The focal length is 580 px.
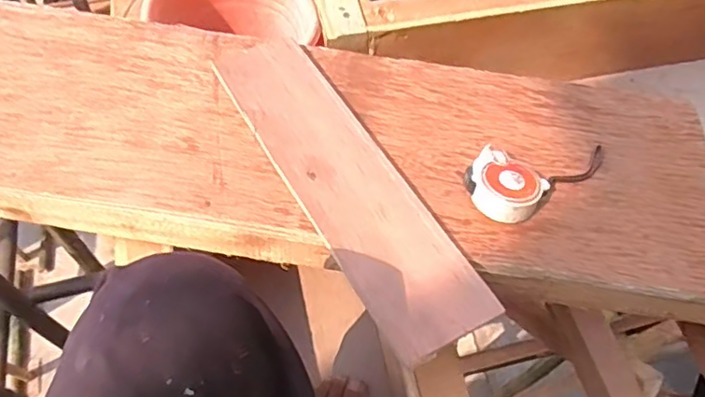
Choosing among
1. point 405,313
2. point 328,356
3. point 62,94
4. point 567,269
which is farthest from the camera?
point 328,356

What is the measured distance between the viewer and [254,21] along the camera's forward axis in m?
0.92

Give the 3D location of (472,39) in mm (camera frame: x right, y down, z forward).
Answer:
(166, -220, 804)

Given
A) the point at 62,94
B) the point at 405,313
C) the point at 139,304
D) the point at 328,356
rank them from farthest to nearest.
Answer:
the point at 328,356 → the point at 62,94 → the point at 405,313 → the point at 139,304

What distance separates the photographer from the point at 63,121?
24.07 inches

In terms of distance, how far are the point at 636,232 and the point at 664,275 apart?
0.164 ft

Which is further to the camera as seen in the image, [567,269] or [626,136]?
[626,136]

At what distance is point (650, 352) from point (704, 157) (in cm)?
150.4

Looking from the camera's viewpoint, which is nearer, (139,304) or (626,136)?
(139,304)

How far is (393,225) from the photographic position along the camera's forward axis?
0.54 meters

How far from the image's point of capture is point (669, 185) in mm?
611

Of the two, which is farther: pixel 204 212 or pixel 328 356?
pixel 328 356

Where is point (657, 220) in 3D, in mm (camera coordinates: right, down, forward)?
(304, 22, 578)

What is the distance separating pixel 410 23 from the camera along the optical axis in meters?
0.79

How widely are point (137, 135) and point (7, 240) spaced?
1.77 m

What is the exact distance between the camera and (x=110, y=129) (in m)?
0.61

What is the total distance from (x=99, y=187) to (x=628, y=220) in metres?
0.53

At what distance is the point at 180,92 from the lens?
0.65 metres

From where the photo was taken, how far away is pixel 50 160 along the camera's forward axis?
582mm

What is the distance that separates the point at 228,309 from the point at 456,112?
0.42 meters

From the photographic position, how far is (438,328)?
0.49 meters

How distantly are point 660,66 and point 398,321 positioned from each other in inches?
31.30

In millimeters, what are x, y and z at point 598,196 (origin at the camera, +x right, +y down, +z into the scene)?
(252, -2, 596)
